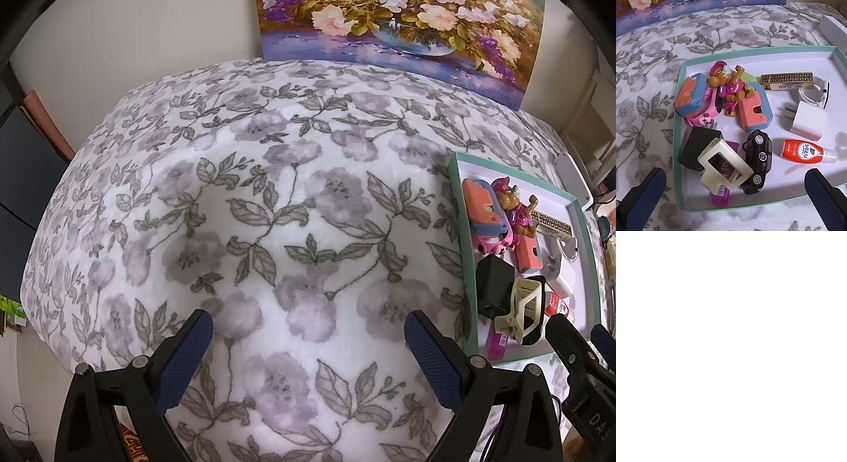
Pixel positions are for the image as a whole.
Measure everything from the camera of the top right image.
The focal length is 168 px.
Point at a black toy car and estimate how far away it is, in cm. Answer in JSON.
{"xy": [758, 159], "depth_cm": 17.3}
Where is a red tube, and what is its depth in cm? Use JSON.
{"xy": [803, 151], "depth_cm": 18.3}
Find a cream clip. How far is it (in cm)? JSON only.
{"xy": [724, 167], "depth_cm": 18.7}
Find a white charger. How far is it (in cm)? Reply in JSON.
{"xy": [806, 120], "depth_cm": 19.5}
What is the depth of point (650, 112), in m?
0.26
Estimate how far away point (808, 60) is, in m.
0.28
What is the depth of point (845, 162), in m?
0.19
